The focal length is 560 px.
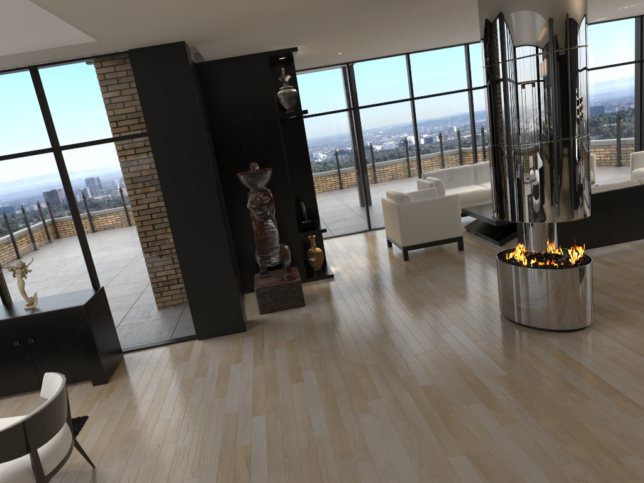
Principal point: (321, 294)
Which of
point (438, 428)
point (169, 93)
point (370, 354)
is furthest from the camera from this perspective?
point (169, 93)

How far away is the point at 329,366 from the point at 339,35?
3.69 metres

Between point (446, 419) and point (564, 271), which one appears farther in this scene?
point (564, 271)

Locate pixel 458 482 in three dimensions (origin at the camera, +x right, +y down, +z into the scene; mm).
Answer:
(705, 966, 2862)

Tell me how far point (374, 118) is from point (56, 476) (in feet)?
24.2

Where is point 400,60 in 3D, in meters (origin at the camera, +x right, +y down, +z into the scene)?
(1.26, -3.78, 8.93)

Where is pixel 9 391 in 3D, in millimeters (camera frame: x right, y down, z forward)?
(-2761, 854, 4899)

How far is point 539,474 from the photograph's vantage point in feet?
9.24

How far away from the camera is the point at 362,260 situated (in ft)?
25.2

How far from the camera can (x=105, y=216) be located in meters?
5.26

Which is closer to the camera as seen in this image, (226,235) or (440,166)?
(226,235)

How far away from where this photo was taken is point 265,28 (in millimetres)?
4893

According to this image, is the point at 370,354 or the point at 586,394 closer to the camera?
the point at 586,394

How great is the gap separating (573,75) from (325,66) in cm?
567

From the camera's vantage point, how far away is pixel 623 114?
957cm

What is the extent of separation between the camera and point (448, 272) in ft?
21.2

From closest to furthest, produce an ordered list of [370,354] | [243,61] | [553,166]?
[553,166] → [370,354] → [243,61]

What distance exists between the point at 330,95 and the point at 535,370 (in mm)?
6458

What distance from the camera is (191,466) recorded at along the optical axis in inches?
134

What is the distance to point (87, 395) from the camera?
472 centimetres

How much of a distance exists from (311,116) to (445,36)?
2.41 metres

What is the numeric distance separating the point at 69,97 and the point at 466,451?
14.5 ft

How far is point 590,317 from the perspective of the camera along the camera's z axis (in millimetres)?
4355
